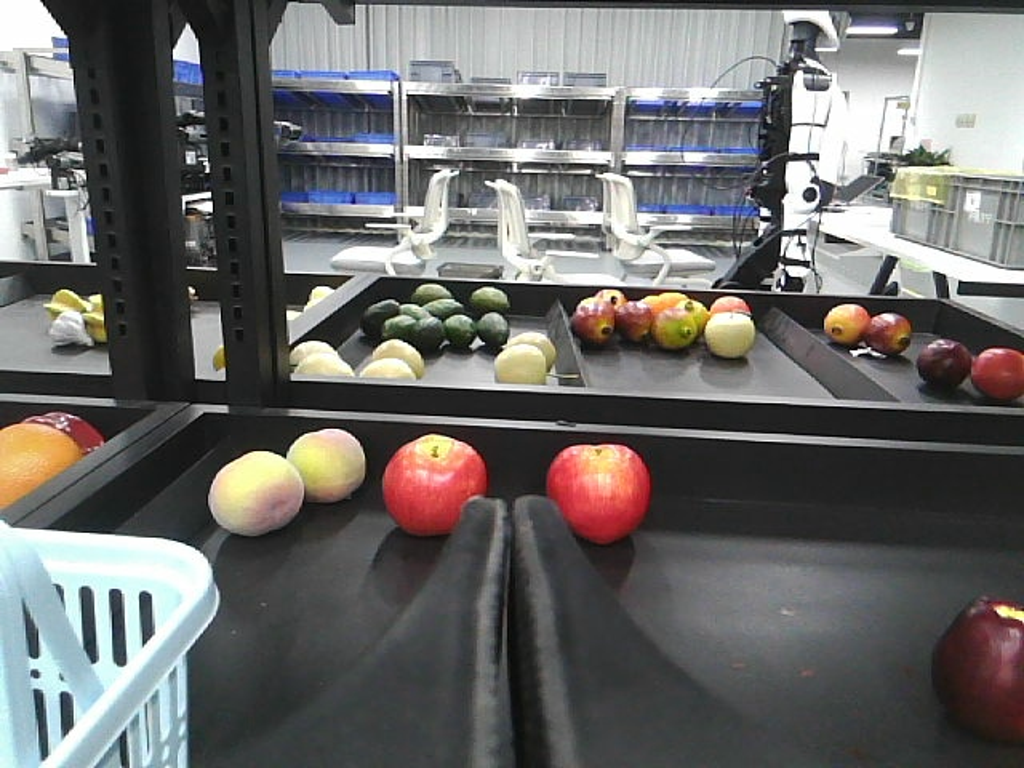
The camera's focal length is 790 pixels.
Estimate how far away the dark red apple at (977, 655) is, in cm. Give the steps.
Real size ≈ 8.1 cm
Edges: (977, 599), (977, 733)
Size in pixels = 733 − 599 = 134 px
Distance from the camera = focal length × real size / size in pixels = 790 × 8.1 / 134 = 47.8 cm
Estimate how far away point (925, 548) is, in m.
0.74
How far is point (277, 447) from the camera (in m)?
0.85
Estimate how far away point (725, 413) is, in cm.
92.0
